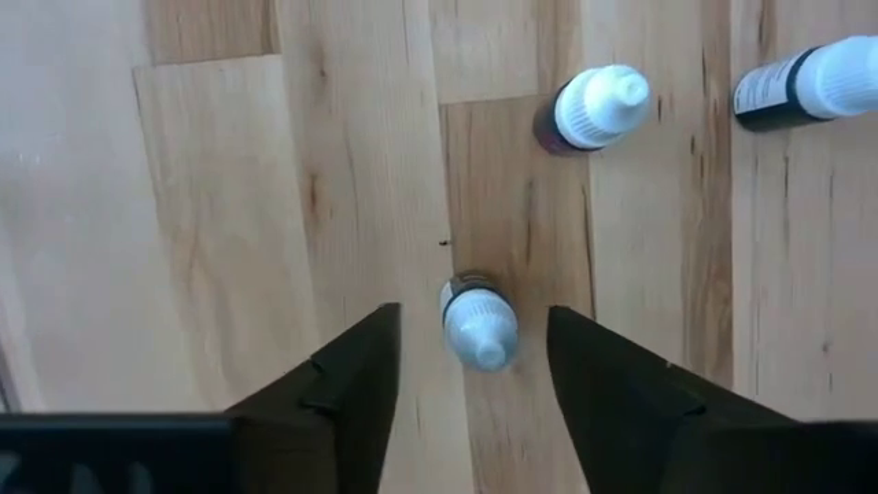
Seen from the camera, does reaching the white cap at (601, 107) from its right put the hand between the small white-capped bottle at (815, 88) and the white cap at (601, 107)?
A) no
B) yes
B)
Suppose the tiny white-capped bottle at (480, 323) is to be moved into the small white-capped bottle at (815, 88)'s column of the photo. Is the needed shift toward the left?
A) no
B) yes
A)
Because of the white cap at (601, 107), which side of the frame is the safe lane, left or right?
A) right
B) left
B)
